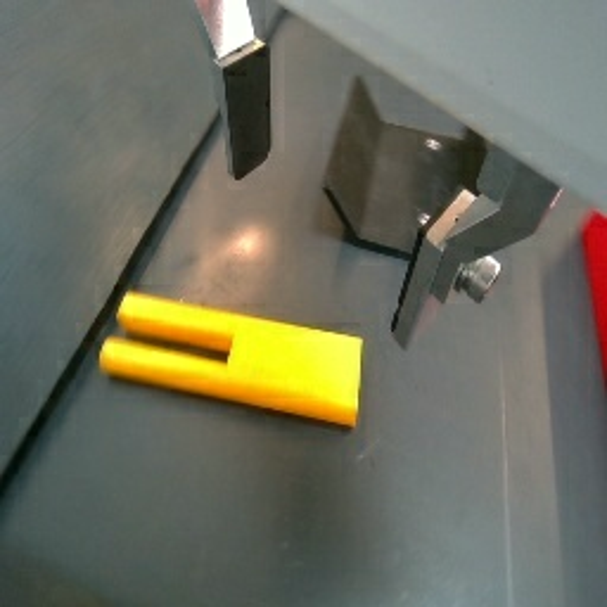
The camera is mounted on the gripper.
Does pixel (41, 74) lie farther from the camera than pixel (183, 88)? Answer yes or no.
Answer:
No.
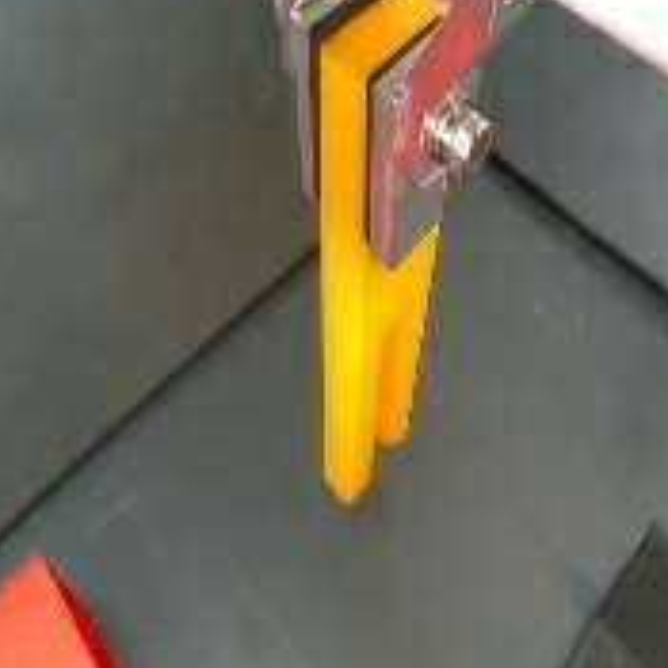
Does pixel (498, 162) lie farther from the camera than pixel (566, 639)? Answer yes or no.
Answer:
Yes.
